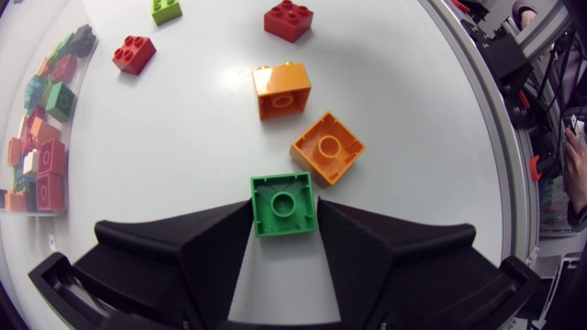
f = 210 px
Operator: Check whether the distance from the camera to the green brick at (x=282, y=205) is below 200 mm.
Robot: Yes
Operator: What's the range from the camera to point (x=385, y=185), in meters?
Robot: The depth is 0.13 m.
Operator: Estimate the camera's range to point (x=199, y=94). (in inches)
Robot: Maybe 6 in.
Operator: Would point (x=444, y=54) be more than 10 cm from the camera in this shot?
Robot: Yes
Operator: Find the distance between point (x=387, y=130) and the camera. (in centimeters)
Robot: Estimated at 14 cm.
